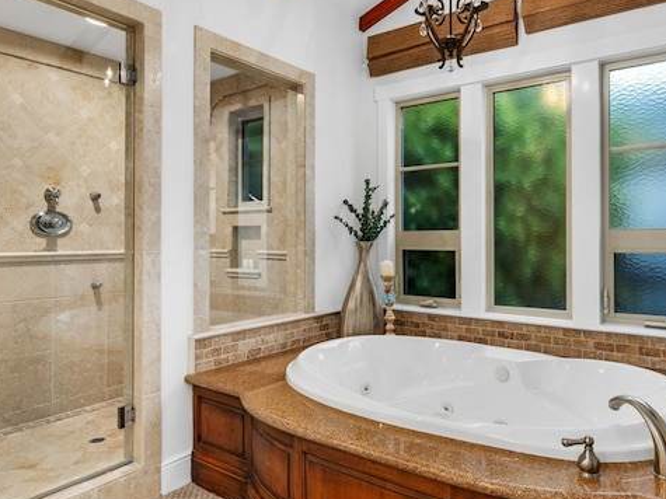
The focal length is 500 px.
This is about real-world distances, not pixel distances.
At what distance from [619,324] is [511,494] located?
5.59 feet

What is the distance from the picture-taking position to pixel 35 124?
2387mm

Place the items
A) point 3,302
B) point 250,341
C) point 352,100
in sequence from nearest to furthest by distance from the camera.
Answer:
point 3,302
point 250,341
point 352,100

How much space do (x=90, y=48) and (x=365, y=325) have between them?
2170mm

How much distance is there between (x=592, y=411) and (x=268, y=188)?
2194mm

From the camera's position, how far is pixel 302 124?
3305 mm

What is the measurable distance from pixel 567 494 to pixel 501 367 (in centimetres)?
133

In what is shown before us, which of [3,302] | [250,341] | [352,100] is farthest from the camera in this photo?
[352,100]

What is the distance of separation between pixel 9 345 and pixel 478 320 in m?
2.52

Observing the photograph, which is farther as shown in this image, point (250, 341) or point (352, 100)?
point (352, 100)

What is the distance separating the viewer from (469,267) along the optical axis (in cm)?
317

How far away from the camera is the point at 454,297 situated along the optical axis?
3348 millimetres

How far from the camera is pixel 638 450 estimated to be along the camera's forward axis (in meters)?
1.48

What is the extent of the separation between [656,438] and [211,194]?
228cm

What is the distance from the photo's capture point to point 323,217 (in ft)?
11.3

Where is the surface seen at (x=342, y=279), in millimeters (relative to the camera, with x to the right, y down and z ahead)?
(77, 215, 3572)

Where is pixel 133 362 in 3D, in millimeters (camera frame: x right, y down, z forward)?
(-950, 541, 2489)

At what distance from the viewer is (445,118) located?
11.1 feet

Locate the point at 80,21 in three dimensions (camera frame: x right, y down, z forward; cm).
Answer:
(-114, -104, 233)

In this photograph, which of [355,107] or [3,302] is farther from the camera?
[355,107]

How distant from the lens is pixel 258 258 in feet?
10.2

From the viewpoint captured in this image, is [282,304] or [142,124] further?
[282,304]

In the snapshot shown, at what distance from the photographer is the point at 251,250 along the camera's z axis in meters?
3.07
